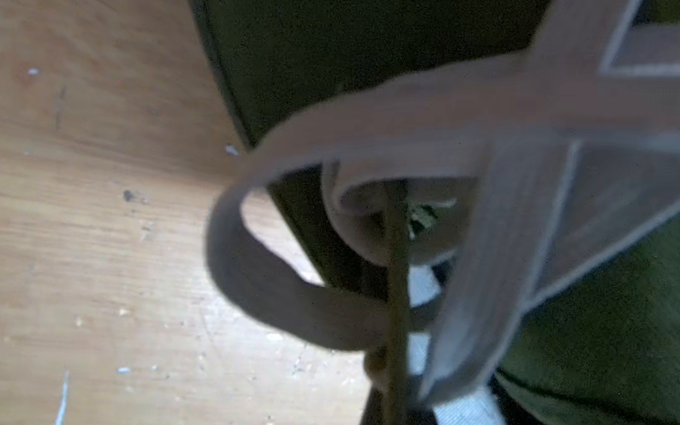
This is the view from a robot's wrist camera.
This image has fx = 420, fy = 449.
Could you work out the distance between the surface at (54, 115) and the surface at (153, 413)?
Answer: 90mm.
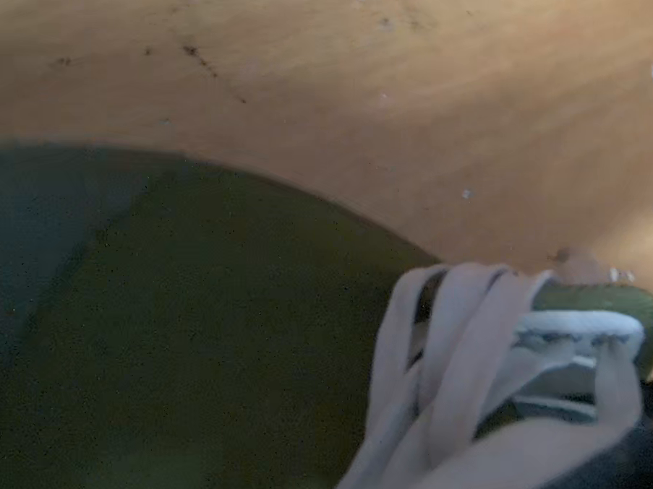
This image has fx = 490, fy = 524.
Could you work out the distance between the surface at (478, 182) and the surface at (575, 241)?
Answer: 60mm.
